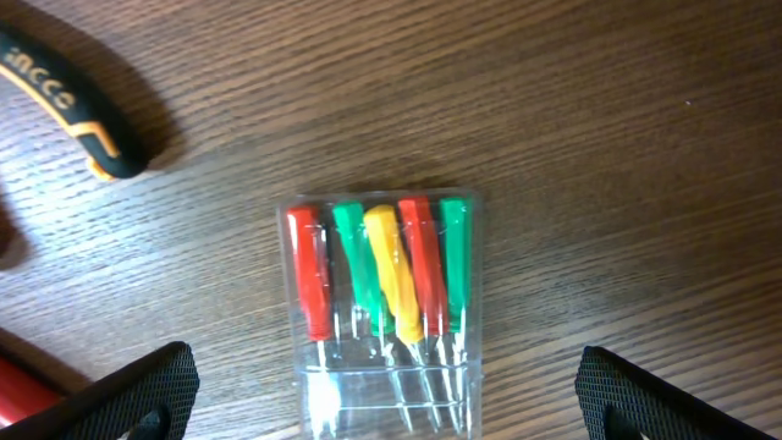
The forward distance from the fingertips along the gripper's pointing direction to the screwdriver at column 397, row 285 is 6 cm.
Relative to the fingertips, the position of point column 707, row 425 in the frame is lower.
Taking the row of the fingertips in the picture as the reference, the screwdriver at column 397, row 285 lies above it.
